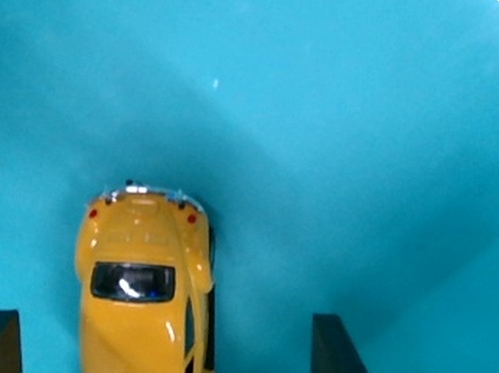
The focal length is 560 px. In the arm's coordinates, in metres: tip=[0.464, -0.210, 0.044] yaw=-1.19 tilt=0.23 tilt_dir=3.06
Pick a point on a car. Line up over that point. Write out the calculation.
Car: pixel (143, 248)
Going straight down, the gripper lands at: (170, 331)
Gap right in the picture ≈ -0.008 m
Gap up in the picture ≈ 0.024 m
Picture right, in the arm's axes = (cos(yaw), sin(yaw)) = (cos(-1.19), sin(-1.19)) = (0.372, -0.928)
Picture up, in the arm's axes = (-sin(yaw), cos(yaw)) = (0.928, 0.372)
Move = gap right × picture right + gap up × picture up = -0.008 × (0.372, -0.928) + 0.024 × (0.928, 0.372) = (0.019, 0.016) m
Goal = tip + move = (0.464, -0.210) + (0.019, 0.016) = (0.483, -0.194) m
Distance to move = √(0.019² + 0.016²) = 0.025 m
Lined up before the move (within 0.02 m)? 0.025 ≥ 0.02, so no
